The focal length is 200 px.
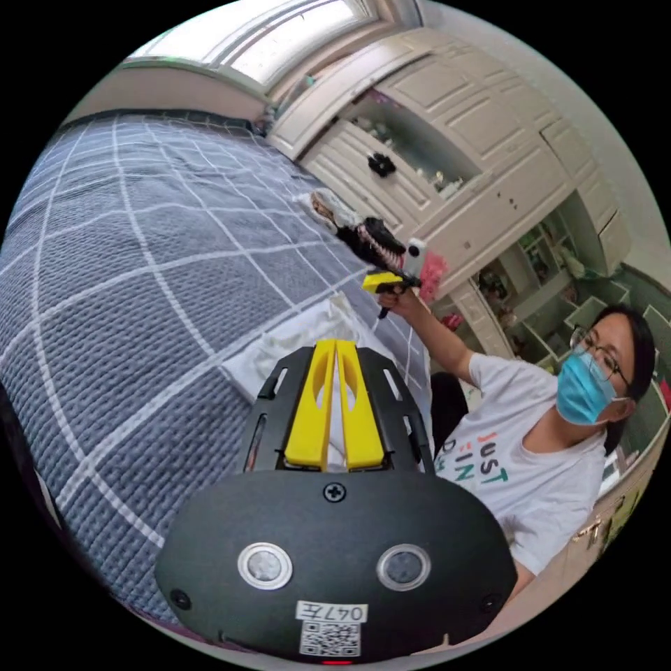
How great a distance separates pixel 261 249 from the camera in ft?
1.40

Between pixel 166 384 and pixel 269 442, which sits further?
pixel 166 384

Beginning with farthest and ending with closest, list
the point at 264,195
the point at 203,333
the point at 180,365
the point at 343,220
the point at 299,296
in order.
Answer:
1. the point at 343,220
2. the point at 264,195
3. the point at 299,296
4. the point at 203,333
5. the point at 180,365

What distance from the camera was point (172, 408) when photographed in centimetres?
15.4

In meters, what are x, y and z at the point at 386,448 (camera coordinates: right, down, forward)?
(0.018, 0.039, 0.064)

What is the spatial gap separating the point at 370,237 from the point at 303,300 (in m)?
0.73

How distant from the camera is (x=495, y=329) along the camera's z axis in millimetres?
1392

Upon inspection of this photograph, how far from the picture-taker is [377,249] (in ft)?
3.23

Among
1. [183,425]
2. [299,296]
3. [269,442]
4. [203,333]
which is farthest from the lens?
[299,296]

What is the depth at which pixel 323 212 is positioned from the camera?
822 millimetres

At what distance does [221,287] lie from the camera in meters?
0.29

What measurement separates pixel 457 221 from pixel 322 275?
119.3 centimetres

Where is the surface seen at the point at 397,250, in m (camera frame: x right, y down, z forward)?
(0.360, -0.537, 1.077)

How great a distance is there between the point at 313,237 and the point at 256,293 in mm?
445

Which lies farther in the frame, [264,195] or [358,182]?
[358,182]

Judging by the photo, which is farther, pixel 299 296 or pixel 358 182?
pixel 358 182

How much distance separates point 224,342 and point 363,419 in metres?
0.24

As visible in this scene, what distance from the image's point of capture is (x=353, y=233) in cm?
92.4

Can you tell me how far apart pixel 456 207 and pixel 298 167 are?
1.23m

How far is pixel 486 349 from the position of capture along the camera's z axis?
58.31 inches

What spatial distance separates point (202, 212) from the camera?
0.34 metres

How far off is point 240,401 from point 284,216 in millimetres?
657

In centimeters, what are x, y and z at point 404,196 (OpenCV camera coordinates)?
(47.2, -101.4, 111.7)
